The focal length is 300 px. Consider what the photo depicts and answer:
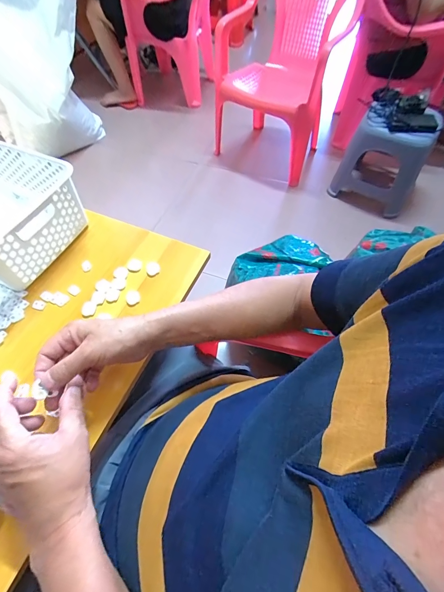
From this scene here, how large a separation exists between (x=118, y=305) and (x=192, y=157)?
1.252 meters

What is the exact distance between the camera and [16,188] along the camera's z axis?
0.579 meters

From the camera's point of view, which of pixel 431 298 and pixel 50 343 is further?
pixel 50 343

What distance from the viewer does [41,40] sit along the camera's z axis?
120.2 cm

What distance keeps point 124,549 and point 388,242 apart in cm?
80.7

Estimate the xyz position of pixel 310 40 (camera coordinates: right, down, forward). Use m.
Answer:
(0.370, -1.062, 1.253)

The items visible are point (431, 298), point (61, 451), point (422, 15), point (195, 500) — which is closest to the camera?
point (431, 298)

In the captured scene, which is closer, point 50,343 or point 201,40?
point 50,343

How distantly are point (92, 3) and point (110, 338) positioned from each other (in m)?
1.941

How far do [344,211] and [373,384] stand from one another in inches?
52.59

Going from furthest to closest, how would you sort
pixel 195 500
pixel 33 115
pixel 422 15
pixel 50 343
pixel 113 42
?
pixel 113 42 → pixel 33 115 → pixel 422 15 → pixel 50 343 → pixel 195 500

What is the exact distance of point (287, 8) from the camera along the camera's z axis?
108.1cm

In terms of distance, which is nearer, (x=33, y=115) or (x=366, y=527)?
(x=366, y=527)

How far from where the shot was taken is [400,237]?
755mm

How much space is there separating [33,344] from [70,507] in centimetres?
25.1

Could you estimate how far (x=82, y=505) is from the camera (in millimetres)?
276

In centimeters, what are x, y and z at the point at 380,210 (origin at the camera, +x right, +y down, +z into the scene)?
(70.3, -38.0, 133.6)

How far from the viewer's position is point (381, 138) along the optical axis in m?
1.092

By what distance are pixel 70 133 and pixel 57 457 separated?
5.023 ft

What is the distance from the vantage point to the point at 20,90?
126.4cm

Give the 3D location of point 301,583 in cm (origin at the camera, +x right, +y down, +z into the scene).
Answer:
(4.3, 15.4, 16.2)

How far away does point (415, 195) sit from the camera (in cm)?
129.1

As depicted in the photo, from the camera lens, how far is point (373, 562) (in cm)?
13.6
